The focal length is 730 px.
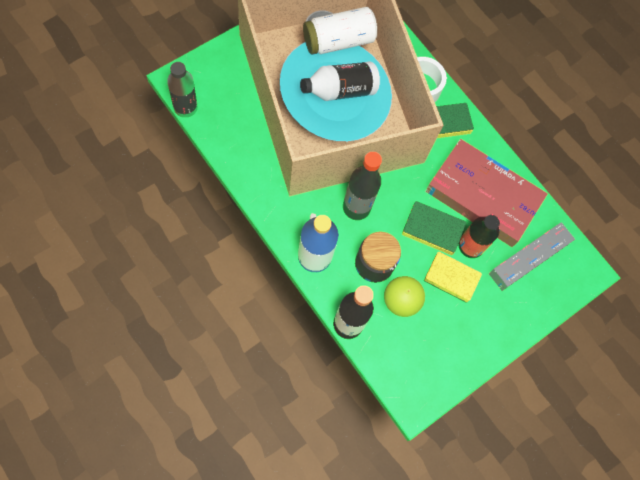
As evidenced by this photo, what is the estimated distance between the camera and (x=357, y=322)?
1.288 m

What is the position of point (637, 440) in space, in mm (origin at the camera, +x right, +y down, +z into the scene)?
(934, 590, 2152)

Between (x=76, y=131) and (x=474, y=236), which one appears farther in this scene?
(x=76, y=131)

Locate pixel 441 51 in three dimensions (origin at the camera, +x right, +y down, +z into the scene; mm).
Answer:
(421, -653, 2533)

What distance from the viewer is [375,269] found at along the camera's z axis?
138.6 centimetres

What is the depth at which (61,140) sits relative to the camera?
7.597ft

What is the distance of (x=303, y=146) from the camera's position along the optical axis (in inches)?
60.84

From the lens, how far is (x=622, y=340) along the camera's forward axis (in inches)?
88.47

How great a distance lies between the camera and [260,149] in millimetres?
1539

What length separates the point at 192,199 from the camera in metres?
2.286

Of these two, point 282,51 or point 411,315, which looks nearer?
point 411,315

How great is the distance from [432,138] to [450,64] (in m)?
1.171

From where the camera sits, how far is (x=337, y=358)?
7.089ft

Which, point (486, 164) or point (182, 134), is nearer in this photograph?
point (486, 164)

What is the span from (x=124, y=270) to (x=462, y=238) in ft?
3.734

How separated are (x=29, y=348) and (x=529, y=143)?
1.696m

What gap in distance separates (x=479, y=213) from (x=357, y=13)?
474 mm
